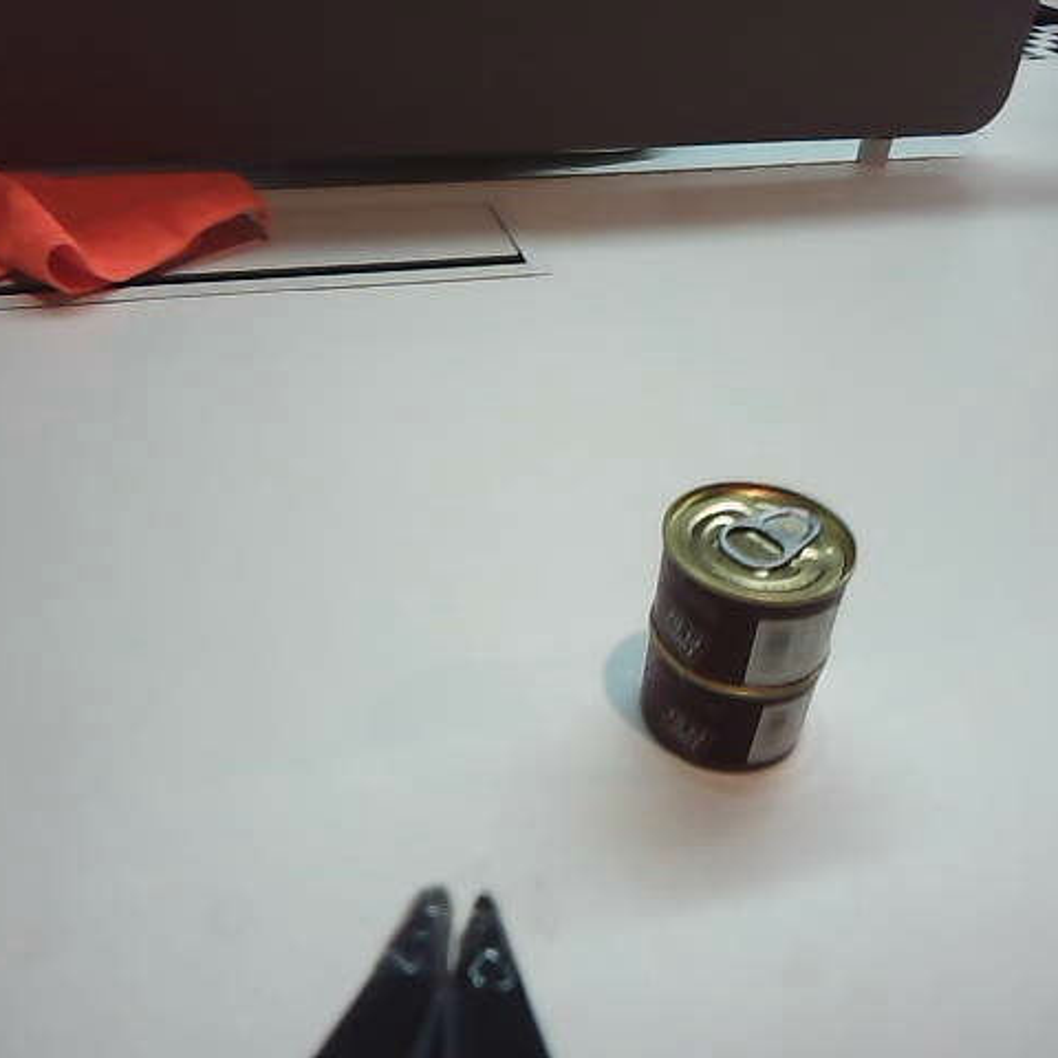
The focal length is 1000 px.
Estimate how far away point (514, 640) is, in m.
0.347
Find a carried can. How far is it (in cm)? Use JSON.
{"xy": [759, 556], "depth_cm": 27.4}
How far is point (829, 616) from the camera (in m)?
0.274
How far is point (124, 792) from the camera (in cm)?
28.9
